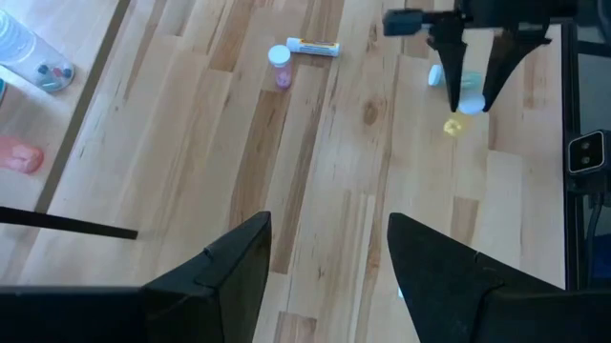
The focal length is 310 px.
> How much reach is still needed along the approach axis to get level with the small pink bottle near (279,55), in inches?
11.8 in
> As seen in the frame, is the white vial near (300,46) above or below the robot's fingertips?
above
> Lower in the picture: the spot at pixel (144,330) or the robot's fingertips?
the spot at pixel (144,330)
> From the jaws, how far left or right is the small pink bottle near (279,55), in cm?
4.5 cm left
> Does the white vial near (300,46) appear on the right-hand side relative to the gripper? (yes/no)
no
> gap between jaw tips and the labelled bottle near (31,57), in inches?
10.7 in
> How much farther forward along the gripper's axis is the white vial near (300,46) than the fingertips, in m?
0.365 m
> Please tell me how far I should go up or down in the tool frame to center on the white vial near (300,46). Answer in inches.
3.0 in up
